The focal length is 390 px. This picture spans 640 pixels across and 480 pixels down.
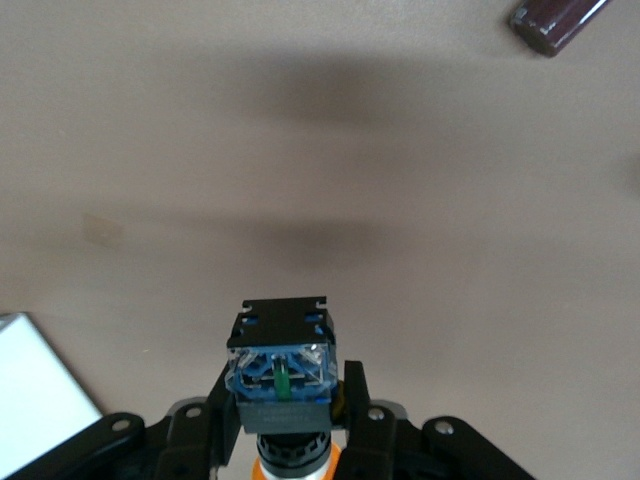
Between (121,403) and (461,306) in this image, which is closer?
(461,306)

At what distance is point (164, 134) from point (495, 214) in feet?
0.713

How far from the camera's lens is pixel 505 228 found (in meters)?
0.254

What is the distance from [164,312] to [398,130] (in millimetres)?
226

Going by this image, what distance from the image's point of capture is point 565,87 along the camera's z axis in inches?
8.37

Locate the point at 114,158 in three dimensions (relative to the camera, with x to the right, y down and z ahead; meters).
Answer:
(-0.136, -0.054, 0.251)

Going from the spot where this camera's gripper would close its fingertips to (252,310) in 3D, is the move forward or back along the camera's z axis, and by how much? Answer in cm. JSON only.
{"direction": "back", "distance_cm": 2.0}

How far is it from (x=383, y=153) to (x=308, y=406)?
15.8cm

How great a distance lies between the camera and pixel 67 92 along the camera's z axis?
233 millimetres

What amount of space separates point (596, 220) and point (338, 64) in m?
0.191

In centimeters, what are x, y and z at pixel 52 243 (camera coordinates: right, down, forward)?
(-20.1, 0.1, 28.5)

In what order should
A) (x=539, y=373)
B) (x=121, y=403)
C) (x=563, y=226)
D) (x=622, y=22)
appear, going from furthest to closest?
(x=121, y=403) → (x=539, y=373) → (x=563, y=226) → (x=622, y=22)

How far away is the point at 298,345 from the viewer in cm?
12.6

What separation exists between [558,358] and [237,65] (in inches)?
12.40

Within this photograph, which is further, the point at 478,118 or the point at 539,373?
the point at 539,373

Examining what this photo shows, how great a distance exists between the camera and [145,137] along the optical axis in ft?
0.796

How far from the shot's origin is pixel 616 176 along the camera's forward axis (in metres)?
0.234

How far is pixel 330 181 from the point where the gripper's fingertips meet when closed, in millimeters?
130

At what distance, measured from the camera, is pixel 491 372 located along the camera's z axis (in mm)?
314

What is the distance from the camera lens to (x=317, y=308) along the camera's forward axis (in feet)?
0.471

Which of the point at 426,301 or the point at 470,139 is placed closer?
the point at 470,139

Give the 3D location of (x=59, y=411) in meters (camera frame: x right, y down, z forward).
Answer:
(-0.230, 0.149, 0.335)

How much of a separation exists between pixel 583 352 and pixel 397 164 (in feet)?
0.704

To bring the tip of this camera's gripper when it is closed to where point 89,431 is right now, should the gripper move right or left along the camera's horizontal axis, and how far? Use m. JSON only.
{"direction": "left", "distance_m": 0.054}

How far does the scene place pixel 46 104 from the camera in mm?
237

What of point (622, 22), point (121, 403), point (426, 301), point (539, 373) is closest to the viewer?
point (622, 22)

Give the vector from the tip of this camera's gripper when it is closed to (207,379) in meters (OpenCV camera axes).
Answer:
(-0.091, 0.063, 0.178)
